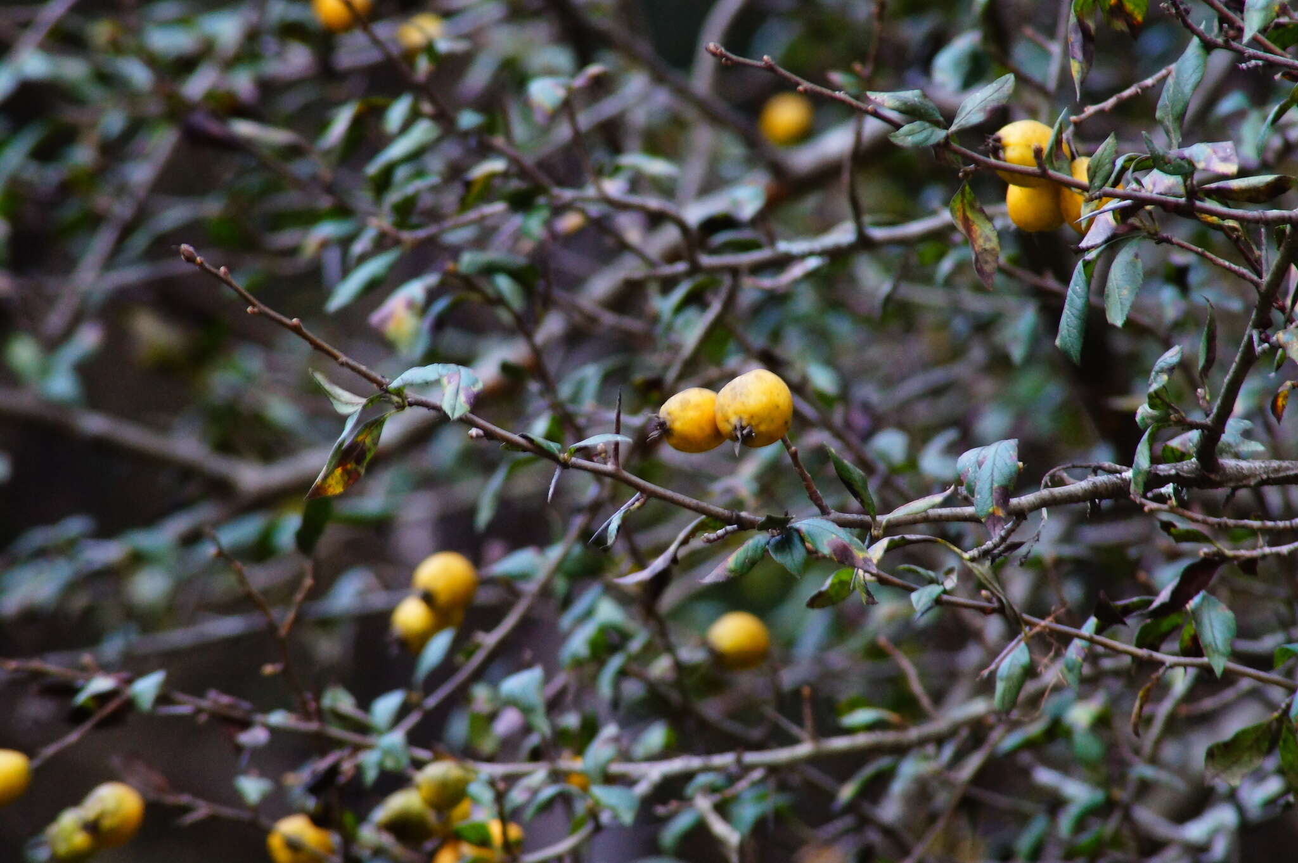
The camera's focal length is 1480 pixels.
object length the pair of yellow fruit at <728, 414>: 1.4 inches
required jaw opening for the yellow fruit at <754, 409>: 0.8 inches
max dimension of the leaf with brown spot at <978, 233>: 1.2 inches
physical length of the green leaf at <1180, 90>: 1.1 inches
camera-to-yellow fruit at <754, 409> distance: 15.5 inches
